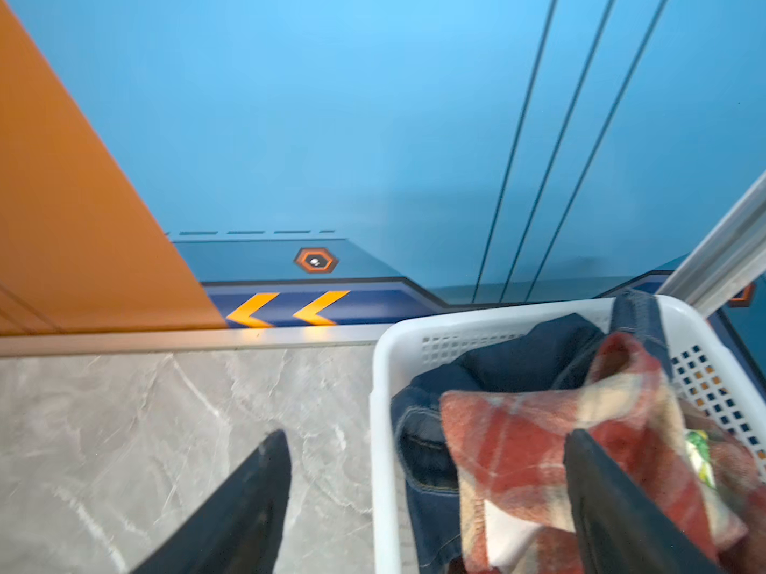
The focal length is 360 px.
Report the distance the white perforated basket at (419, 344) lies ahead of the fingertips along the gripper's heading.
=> 22.2cm.
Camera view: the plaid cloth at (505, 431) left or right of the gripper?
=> Right.
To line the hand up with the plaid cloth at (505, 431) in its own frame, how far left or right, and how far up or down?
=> Right: 5.2cm and down: 11.7cm.
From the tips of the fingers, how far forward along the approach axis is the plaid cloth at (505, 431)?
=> 9.3cm.
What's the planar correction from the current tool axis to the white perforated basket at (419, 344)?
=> Left: 0.5cm and down: 16.4cm.
